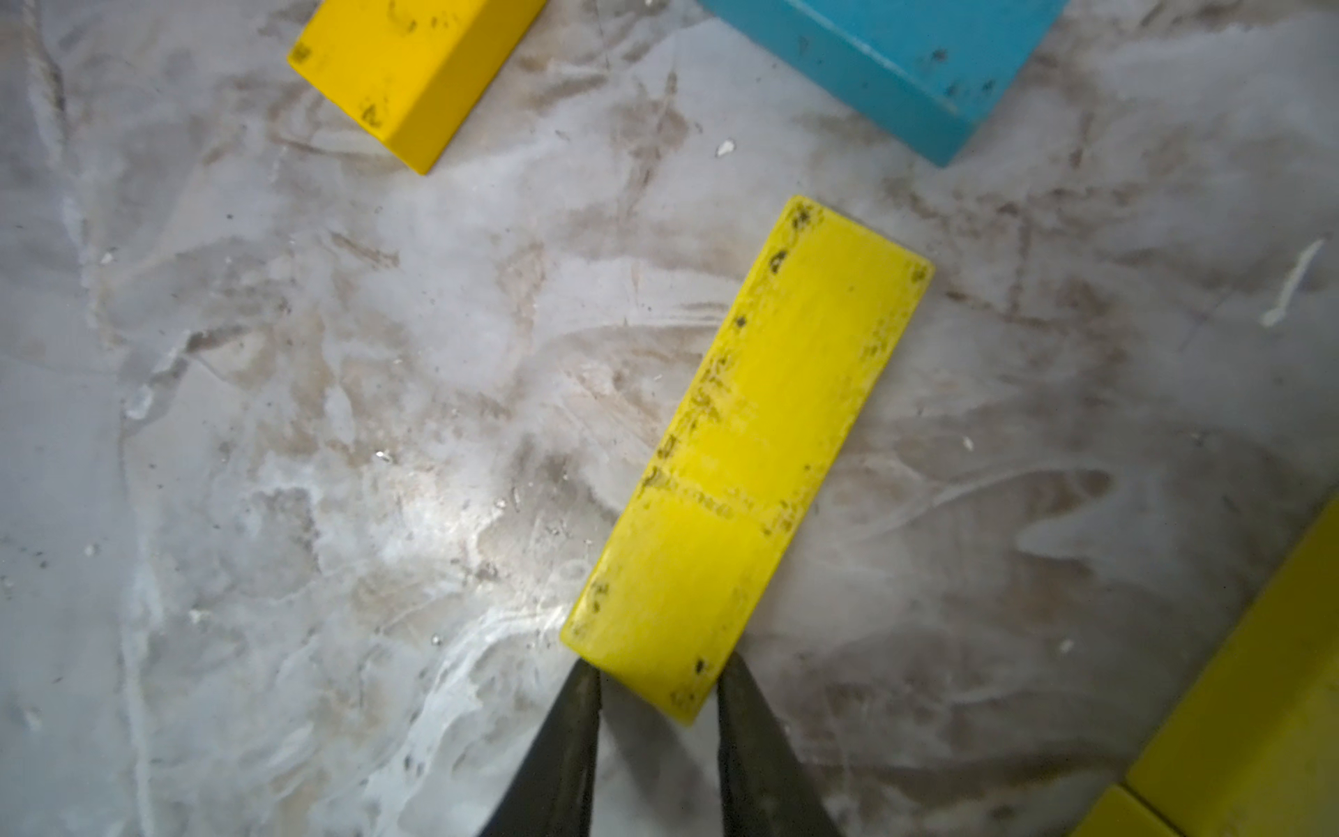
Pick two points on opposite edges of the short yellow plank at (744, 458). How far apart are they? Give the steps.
True size ≈ 2.9 cm
Edges: (672, 420), (813, 496)
Apparent size = √((813 - 672)² + (496 - 420)²) = 160 px
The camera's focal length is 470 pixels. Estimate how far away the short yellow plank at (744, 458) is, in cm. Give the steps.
Depth = focal length × true size / apparent size = 470 × 2.9 / 160 = 8.5 cm
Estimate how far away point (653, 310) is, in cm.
10.2
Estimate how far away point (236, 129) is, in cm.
11.5
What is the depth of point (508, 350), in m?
0.105
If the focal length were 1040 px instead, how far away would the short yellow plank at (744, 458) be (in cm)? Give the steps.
Depth = focal length × true size / apparent size = 1040 × 2.9 / 160 = 18.9 cm
